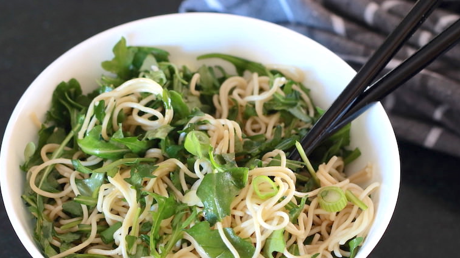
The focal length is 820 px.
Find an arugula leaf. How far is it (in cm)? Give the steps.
Position in the image: (239, 63)
Endpoints: (199, 56), (270, 72)
Size in pixels = sqrt((270 - 199)^2 + (72 - 56)^2) = 73 px
Real size: about 4.2 cm
Depth = focal length * real size / size in pixels = 820 * 4.2 / 73 = 47.2 cm
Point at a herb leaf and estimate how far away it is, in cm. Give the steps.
Position in the image: (218, 244)
Endpoints: (186, 230), (252, 254)
Size in pixels = sqrt((252 - 186)^2 + (254 - 230)^2) = 70 px
Real size: about 3.3 cm
Depth = focal length * real size / size in pixels = 820 * 3.3 / 70 = 38.7 cm
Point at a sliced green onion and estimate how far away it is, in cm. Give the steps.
Position in the image: (307, 162)
Endpoints: (295, 142), (319, 185)
Size in pixels = sqrt((319 - 295)^2 + (185 - 142)^2) = 49 px
Real size: about 2.5 cm
Depth = focal length * real size / size in pixels = 820 * 2.5 / 49 = 41.8 cm
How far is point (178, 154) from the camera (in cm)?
42.0
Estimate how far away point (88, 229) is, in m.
0.409
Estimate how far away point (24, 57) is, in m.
0.560
